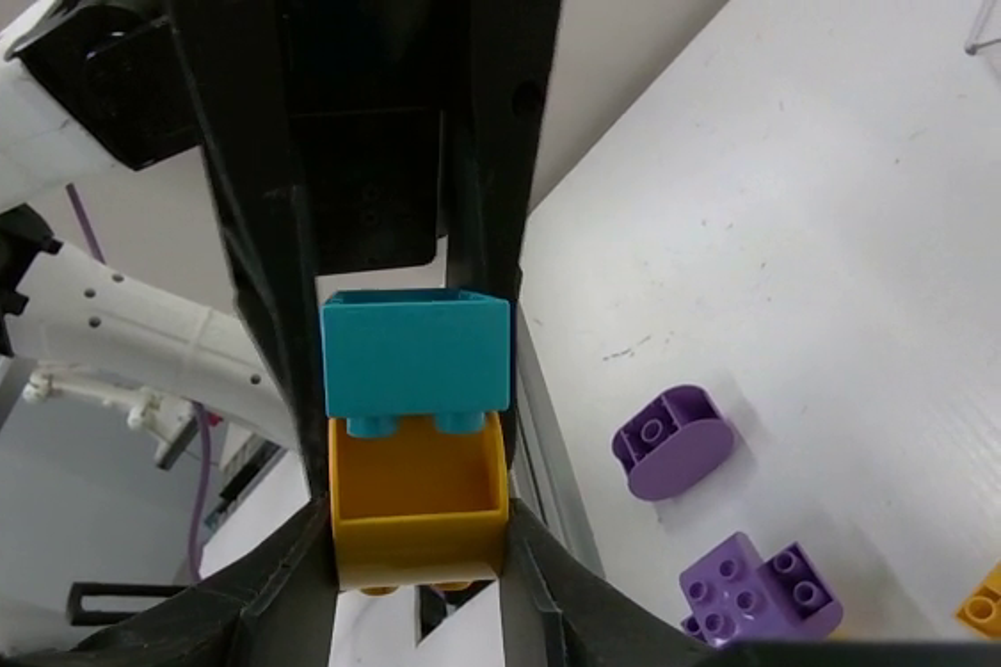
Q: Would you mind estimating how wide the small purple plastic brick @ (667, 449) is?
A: That'd be about 6.1 cm.
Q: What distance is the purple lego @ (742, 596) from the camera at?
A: That's 27.3 cm.
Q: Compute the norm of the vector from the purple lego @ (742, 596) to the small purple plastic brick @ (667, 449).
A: That's roughly 10.7 cm.
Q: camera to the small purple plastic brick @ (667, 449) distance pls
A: Approximately 36.5 cm.
